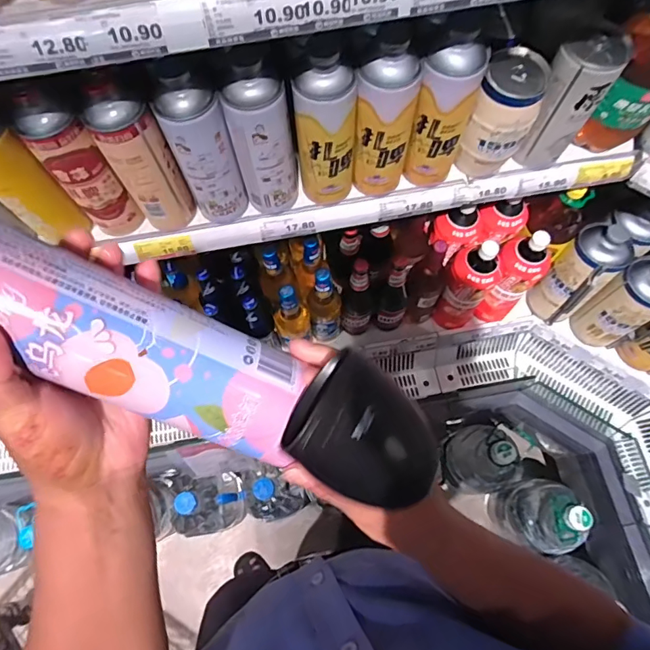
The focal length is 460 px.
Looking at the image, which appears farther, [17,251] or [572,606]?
[572,606]

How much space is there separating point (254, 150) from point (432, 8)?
0.837ft

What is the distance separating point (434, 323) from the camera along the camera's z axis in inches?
42.31

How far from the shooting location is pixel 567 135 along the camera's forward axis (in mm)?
669

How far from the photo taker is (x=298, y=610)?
35.8 centimetres

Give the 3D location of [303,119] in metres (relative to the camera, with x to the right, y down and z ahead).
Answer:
(-0.027, -0.257, 0.573)

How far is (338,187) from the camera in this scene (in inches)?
26.90

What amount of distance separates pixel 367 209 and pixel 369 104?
0.626ft

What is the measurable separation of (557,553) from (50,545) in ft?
3.60

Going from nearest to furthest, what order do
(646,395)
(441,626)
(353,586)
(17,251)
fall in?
(17,251) < (441,626) < (353,586) < (646,395)

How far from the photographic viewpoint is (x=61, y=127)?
525 mm

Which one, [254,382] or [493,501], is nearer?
[254,382]

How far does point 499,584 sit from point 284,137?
1.741ft

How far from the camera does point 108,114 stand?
52.2 centimetres

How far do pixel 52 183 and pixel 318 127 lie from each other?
1.178 feet

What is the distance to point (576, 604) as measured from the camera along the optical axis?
13.54 inches

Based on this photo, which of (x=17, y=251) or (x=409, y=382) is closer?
(x=17, y=251)

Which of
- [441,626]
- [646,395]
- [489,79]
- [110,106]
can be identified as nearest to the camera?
[441,626]

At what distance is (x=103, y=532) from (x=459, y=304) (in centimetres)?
80.6

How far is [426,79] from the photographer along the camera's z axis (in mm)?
553

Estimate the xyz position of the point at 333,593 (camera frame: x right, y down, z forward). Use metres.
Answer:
(0.007, 0.210, 0.362)

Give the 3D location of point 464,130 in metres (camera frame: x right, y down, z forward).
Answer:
(0.198, -0.276, 0.652)

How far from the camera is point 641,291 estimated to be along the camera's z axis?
854 mm
